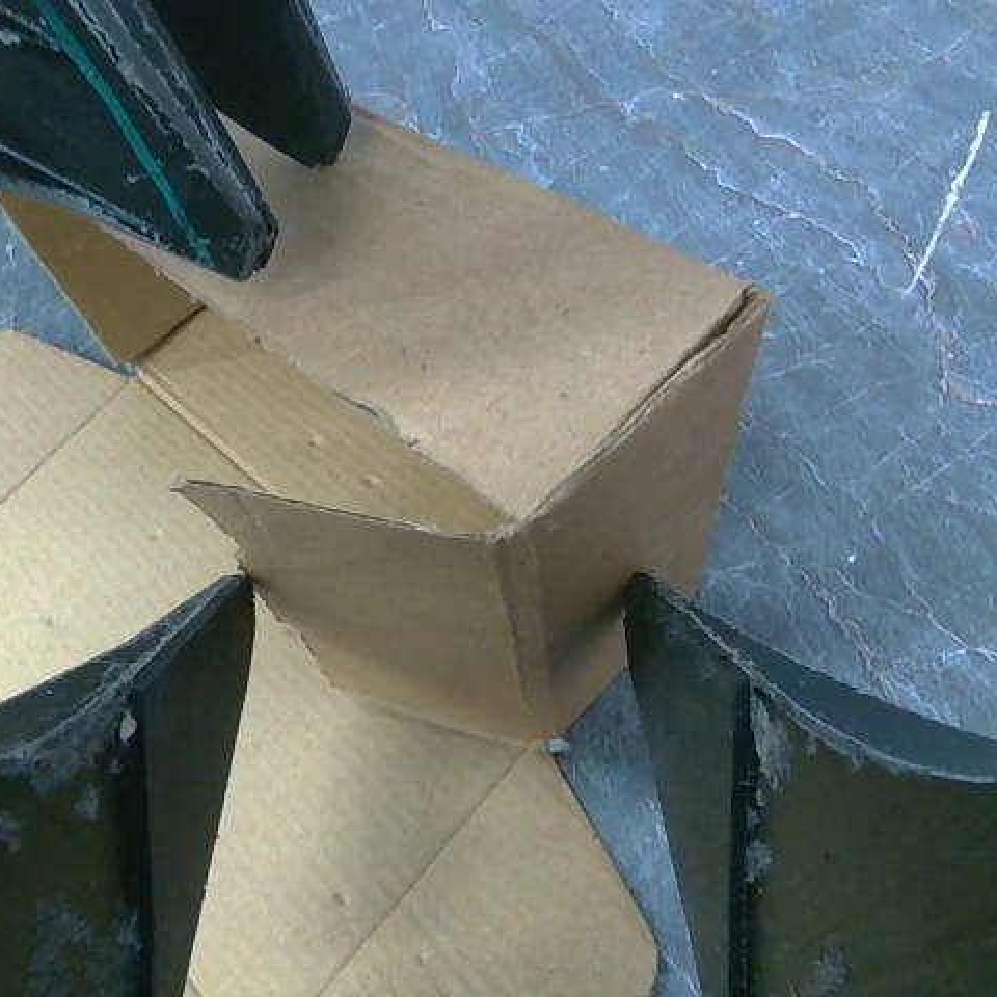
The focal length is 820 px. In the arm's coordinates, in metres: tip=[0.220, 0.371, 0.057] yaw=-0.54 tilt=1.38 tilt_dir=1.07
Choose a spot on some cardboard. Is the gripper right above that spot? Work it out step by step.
Cardboard: pixel (468, 395)
Going straight down, the gripper lands at: (436, 599)
Error right in the picture ≈ 0.014 m
Error up in the picture ≈ 0.013 m
Picture right, in the arm's axes = (cos(yaw), sin(yaw)) = (cos(-0.54), sin(-0.54)) = (0.858, -0.514)
Picture up, in the arm's axes = (-sin(yaw), cos(yaw)) = (0.514, 0.858)
Move = error right · picture right + error up · picture up = 0.014 · (0.858, -0.514) + 0.013 · (0.514, 0.858) = (0.019, 0.004) m
Goal = tip + move = (0.220, 0.371) + (0.019, 0.004) = (0.239, 0.375) m
Distance to move = √(0.019² + 0.004²) = 0.019 m
Lined up (within 0.02 m)? 0.019 < 0.02, so yes
